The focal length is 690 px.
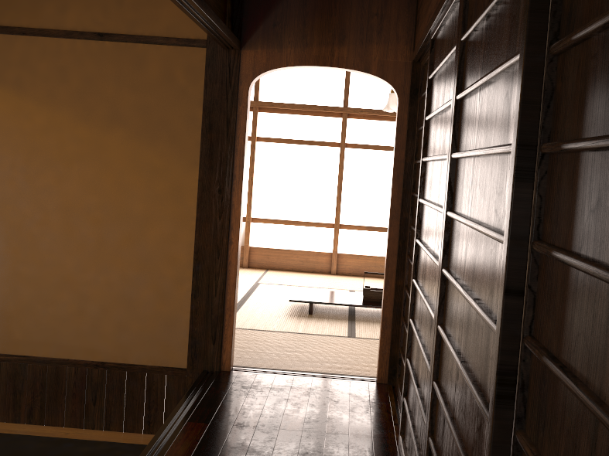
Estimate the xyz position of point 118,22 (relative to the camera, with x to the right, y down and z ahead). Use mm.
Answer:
(-1144, -1268, 4227)

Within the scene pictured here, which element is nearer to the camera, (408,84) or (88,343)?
(408,84)

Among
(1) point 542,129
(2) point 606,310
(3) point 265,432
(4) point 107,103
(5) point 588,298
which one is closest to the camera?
(2) point 606,310

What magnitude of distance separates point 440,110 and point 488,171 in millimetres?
1011

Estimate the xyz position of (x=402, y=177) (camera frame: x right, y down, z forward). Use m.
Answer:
(0.60, -0.31, 4.18)

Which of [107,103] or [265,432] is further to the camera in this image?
[107,103]

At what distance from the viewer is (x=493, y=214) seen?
5.26ft

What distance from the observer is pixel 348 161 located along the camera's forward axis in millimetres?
12569

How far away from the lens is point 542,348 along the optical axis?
1259 mm

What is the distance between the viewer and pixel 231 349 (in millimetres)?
4355

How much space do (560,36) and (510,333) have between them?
1.95ft

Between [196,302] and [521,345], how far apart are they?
125 inches

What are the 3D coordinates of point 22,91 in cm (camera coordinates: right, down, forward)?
(-175, -85, 431)

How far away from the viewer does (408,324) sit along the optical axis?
3.28m

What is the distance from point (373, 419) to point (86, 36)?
284 cm

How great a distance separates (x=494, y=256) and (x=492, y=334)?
18cm

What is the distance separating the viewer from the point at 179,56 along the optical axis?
4221mm

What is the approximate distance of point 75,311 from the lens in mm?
4406

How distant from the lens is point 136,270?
436 cm

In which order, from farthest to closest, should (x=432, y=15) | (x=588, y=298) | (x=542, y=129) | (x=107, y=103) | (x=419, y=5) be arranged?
(x=107, y=103), (x=419, y=5), (x=432, y=15), (x=542, y=129), (x=588, y=298)

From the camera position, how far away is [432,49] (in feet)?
10.4

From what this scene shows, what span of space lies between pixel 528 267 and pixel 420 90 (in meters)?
2.89

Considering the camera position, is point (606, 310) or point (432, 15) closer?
point (606, 310)
